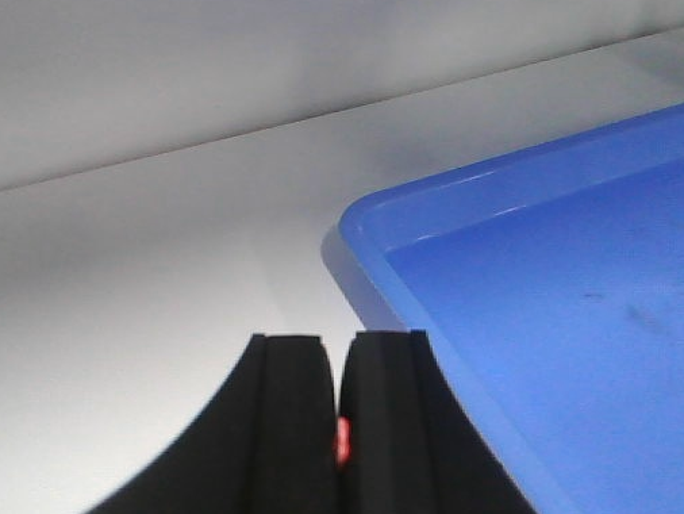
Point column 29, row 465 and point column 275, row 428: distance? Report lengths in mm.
266 mm.
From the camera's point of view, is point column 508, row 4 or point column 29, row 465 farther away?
Point column 508, row 4.
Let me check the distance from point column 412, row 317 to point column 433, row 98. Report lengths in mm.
306 mm.
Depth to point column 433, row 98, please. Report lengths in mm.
570 mm.
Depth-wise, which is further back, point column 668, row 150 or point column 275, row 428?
Point column 668, row 150.
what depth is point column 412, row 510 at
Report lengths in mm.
75 mm.
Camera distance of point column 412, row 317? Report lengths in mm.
316 mm.
